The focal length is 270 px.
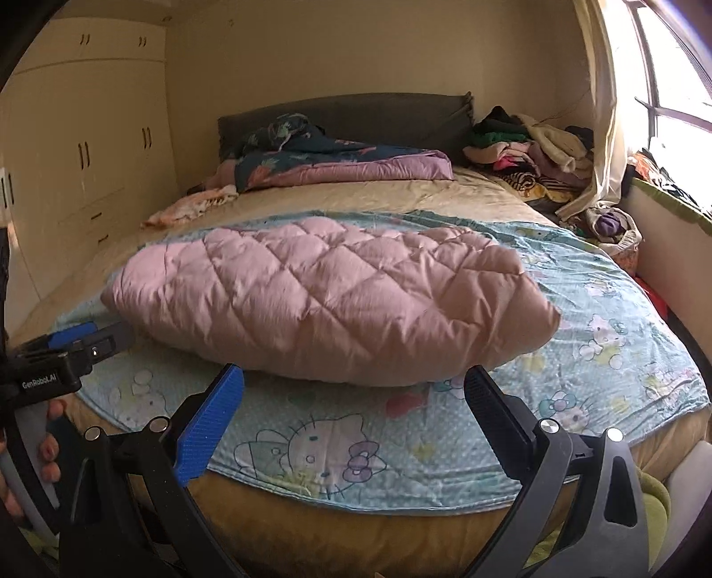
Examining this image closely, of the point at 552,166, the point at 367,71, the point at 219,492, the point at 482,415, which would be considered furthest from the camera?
the point at 367,71

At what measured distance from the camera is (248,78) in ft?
5.89

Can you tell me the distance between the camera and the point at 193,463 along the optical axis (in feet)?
0.21

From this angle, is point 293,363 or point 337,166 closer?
point 293,363

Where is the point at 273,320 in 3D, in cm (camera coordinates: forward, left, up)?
(24.1, 7.4, -2.6)

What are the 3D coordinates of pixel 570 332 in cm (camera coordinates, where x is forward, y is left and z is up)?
(28.2, -29.2, -5.5)

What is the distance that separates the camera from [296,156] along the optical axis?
1.38 meters

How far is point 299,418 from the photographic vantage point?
24.3cm

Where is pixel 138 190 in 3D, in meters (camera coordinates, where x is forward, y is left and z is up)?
(1.833, 2.025, 0.954)

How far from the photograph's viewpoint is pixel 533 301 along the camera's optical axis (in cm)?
19.1

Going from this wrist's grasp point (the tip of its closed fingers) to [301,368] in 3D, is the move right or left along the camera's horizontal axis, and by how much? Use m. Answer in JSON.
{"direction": "left", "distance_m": 0.050}

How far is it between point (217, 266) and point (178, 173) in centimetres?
294.8

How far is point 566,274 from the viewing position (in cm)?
42.4

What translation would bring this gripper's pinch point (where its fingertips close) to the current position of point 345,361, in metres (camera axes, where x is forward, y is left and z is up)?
(0.099, 0.009, -0.023)

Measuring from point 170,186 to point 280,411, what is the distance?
119.47 inches

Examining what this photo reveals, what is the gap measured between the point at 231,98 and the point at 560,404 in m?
2.91

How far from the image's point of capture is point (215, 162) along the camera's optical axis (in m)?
2.23

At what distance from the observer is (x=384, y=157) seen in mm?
1343

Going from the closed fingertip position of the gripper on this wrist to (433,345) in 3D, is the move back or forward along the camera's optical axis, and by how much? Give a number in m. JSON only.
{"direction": "forward", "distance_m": 0.080}

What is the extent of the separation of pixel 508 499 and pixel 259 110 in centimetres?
261.7

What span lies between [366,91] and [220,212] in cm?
168.0

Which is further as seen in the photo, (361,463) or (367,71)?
(367,71)

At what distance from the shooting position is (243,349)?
0.25 meters

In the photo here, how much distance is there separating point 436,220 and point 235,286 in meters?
0.57

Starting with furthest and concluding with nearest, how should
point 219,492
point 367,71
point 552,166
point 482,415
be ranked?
point 367,71 > point 552,166 > point 219,492 > point 482,415

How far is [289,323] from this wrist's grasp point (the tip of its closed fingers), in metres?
0.13

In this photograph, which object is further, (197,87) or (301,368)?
(197,87)
